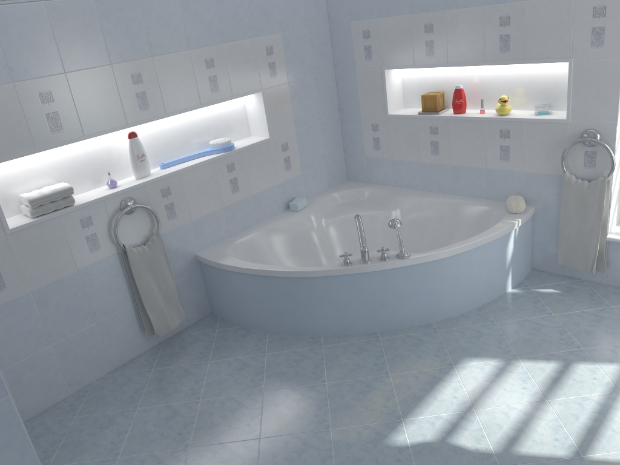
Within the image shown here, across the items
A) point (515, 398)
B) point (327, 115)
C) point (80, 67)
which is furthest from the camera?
point (327, 115)

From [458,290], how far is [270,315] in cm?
112

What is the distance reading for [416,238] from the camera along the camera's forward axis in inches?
151

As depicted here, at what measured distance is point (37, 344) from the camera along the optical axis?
282 cm

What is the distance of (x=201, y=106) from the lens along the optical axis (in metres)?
3.29

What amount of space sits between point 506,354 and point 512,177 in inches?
47.5

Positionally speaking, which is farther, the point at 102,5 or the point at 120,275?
the point at 120,275

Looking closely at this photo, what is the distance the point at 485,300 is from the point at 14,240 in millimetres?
2627

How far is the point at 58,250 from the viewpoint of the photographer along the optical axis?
282 cm

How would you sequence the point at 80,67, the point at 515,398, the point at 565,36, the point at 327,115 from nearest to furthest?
the point at 515,398, the point at 80,67, the point at 565,36, the point at 327,115

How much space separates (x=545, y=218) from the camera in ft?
11.1

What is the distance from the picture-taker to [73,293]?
292cm

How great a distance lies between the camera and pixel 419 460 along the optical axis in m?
2.25

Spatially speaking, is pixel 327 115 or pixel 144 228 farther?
pixel 327 115

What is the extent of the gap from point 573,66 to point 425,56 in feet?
3.07

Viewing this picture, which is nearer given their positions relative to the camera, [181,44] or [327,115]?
[181,44]

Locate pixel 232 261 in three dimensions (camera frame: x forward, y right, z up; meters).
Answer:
(3.28, -0.47, -0.18)

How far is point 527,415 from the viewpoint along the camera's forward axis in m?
2.40

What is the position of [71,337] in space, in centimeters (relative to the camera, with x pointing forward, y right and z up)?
(295, -131, -58)

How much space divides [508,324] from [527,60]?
5.00 feet

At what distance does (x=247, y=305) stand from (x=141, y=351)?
71 cm

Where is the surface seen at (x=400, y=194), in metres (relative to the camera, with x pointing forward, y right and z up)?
(3.97, 0.67, 0.28)

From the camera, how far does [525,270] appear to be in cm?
348
